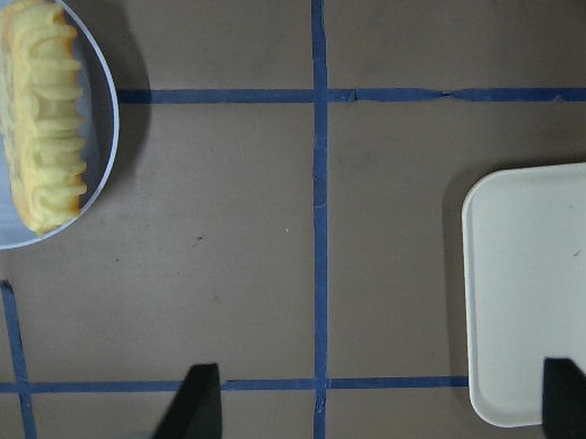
If the hand keeps moving straight where it points, how far until the fingertips are level with the bread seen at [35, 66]?
16.9 cm

For the bread, what's the left/right correction for the gripper?
Left: 19.4 cm

